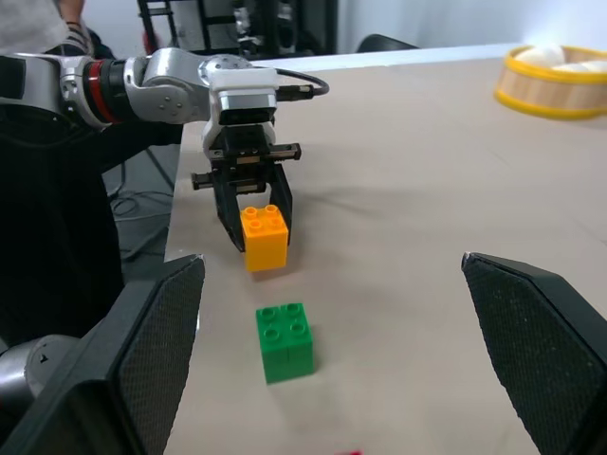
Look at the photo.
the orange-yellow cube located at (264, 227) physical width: 3 cm
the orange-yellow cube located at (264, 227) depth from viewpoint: 28 cm
